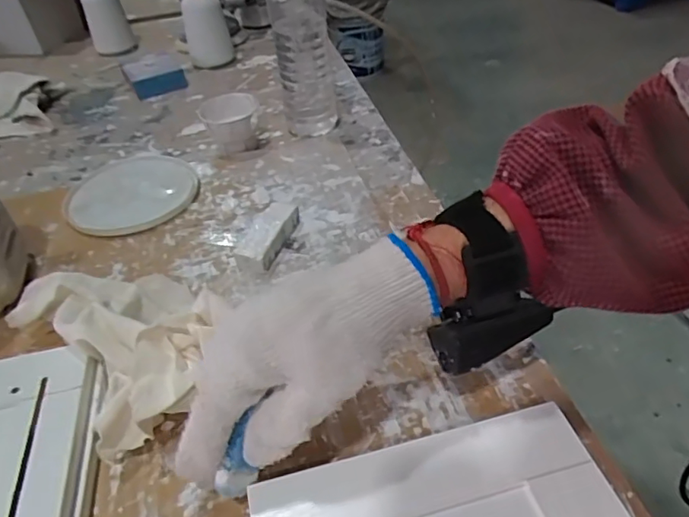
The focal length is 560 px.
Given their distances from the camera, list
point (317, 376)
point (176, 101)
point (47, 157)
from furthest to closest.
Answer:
1. point (176, 101)
2. point (47, 157)
3. point (317, 376)

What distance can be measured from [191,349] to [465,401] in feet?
0.56

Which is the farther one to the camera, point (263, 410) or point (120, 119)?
point (120, 119)

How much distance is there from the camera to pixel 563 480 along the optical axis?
0.924 feet

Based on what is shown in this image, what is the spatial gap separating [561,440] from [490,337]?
65 mm

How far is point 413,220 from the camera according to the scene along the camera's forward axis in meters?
0.49

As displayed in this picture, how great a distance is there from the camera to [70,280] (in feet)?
1.28

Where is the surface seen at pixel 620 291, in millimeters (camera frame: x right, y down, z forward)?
(138, 17, 279)

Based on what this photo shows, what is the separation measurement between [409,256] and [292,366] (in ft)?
0.26

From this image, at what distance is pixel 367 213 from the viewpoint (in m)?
0.49

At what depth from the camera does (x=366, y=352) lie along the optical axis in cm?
26.6

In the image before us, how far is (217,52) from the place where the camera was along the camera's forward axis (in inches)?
33.69

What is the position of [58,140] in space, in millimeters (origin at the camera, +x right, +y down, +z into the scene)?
(-342, -142, 667)

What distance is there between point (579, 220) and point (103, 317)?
28.3 cm

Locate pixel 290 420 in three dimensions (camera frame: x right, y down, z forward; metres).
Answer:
(-0.026, 0.077, 0.265)

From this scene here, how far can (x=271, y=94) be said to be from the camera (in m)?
0.71

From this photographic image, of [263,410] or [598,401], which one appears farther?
[598,401]

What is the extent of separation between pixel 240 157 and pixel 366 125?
149 mm

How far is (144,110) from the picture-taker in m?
0.72

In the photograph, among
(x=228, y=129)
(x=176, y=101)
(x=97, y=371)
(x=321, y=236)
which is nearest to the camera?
(x=97, y=371)

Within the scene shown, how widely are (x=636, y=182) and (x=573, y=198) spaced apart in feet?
0.10

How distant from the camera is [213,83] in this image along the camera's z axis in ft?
2.54

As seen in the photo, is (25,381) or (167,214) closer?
(25,381)
